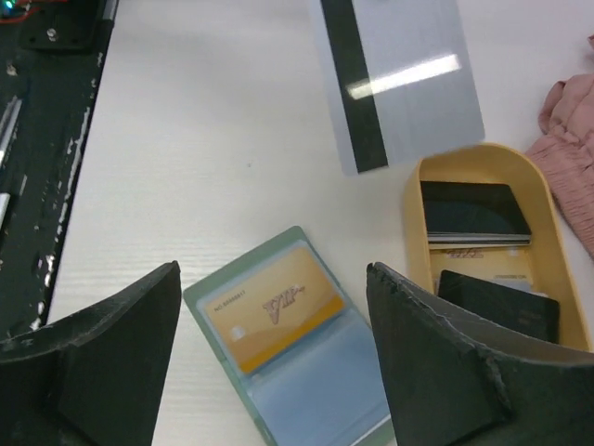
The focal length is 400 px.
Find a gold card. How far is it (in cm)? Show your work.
Location: (265, 313)
Endpoints: (223, 340), (325, 274)
Size in the image = √((325 − 223)² + (340 − 274)²) = 121 px
Physical size ≈ 8.6 cm
Depth = focal length × physical size ÷ size in the image = 400 × 8.6 ÷ 121 = 28.4 cm
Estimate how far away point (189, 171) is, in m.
0.34
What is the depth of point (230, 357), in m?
0.27
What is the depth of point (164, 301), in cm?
12.7
